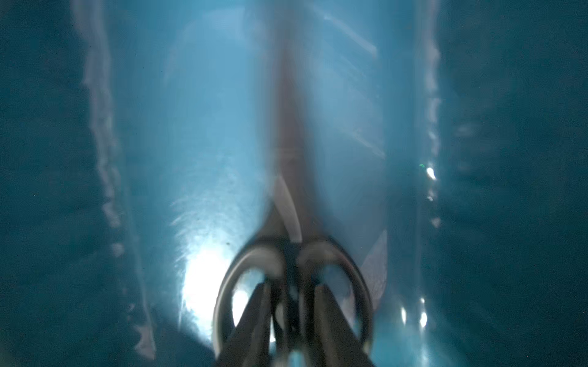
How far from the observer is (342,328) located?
68 millimetres

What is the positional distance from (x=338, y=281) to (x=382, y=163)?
0.178 ft

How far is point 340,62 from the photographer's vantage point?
0.09 m

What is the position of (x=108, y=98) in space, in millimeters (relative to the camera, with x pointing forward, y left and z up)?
(85, 76, 32)

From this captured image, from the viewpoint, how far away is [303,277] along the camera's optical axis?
8.7 cm

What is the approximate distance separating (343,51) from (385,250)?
0.09 m

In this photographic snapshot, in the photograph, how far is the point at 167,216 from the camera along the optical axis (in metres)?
0.10

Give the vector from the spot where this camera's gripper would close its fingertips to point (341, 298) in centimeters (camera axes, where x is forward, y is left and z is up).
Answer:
(-0.2, -2.2, 0.1)

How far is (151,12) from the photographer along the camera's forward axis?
0.275ft

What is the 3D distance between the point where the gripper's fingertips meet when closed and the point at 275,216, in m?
0.04

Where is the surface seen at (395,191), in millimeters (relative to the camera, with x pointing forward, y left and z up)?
(96, -49, -5)

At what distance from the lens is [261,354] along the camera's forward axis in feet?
0.22

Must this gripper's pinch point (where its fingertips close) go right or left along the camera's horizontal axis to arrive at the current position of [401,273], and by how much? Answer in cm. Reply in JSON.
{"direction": "right", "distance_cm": 5.3}

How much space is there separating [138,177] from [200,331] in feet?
0.25

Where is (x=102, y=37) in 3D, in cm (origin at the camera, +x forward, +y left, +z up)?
(8.1, 7.5, 5.3)

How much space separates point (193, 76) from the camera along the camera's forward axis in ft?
0.29

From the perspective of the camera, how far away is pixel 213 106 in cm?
9.2

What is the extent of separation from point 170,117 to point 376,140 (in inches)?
3.65

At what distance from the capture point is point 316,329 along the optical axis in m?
0.08

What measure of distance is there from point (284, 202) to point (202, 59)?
69 mm
